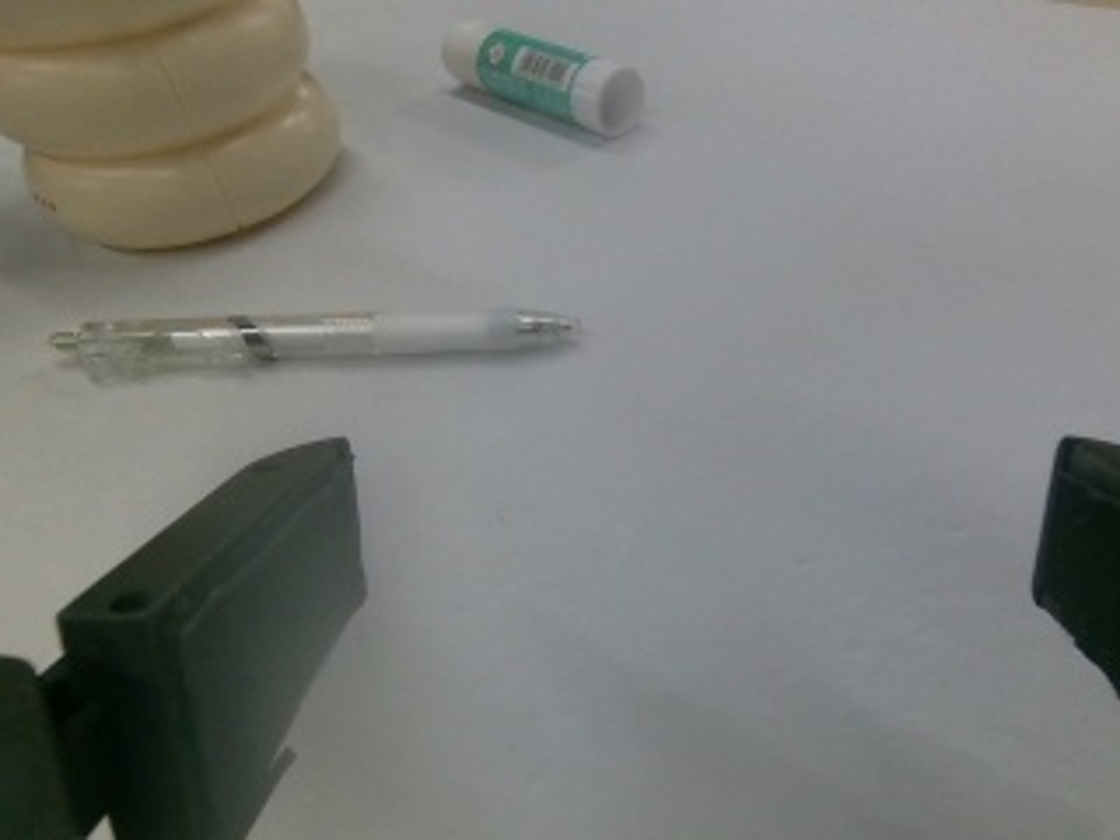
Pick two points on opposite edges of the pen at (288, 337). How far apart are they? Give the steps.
Actual size ≈ 14.3 cm
Edge pixels: (69, 352), (571, 318)
Apparent size = √((571 - 69)² + (352 - 318)²) = 503 px
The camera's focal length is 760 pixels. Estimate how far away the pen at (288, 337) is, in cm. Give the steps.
Depth = focal length · actual size / apparent size = 760 · 14.3 / 503 = 21.6 cm
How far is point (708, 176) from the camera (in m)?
0.26
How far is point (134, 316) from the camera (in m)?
0.23
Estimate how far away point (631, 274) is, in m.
0.22
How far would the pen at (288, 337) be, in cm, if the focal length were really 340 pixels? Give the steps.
Depth = focal length · actual size / apparent size = 340 · 14.3 / 503 = 9.7 cm
